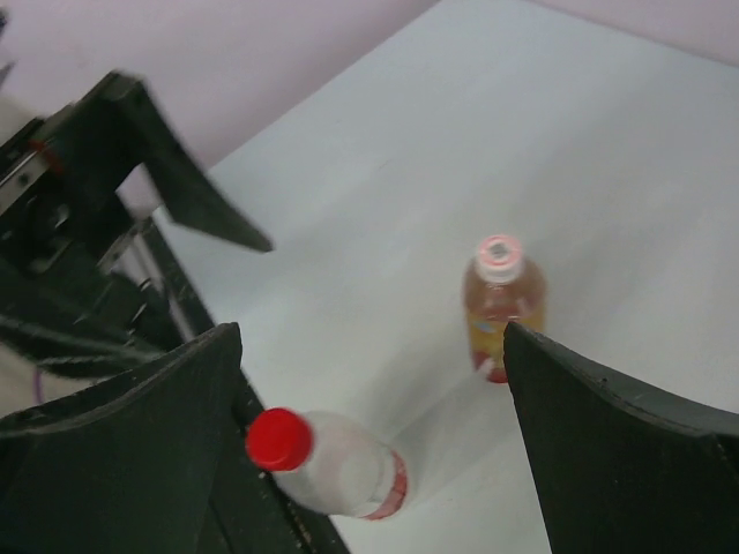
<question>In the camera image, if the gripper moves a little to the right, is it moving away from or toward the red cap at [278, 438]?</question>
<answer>away from</answer>
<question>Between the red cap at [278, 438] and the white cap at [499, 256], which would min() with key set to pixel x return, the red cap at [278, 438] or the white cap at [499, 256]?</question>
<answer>the red cap</answer>
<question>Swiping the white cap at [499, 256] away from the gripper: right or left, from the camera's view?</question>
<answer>right</answer>
